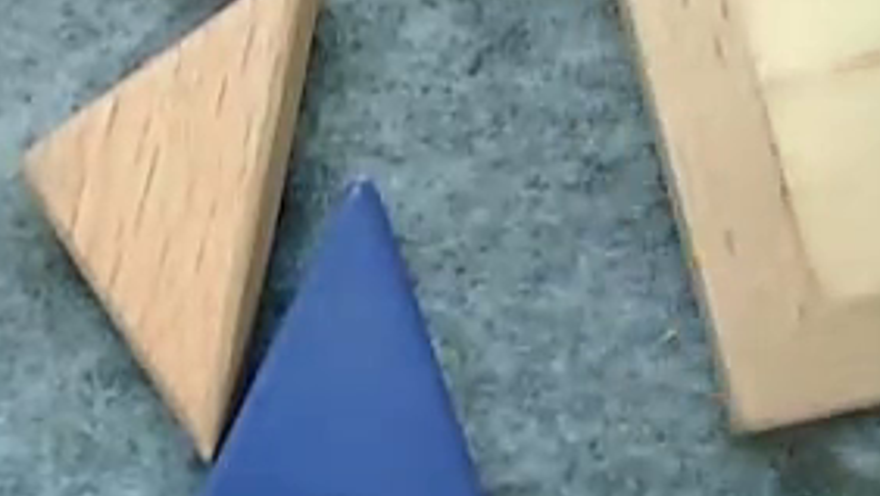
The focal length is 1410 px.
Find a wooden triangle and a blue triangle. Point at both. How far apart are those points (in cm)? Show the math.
Wooden triangle: pixel (157, 182), depth ≈ 13.1 cm
Blue triangle: pixel (344, 438), depth ≈ 12.8 cm
Gap across the image ≈ 3.0 cm
Depth gap = 13.1 - 12.8 = 0.3 cm
Straight-line distance = sqrt(gap across the image^2 + depth gap^2) = sqrt(3.0^2 + 0.3^2) = 3.0 cm
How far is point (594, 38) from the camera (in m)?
0.136
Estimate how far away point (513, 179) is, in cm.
13.6
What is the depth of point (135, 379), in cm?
14.0
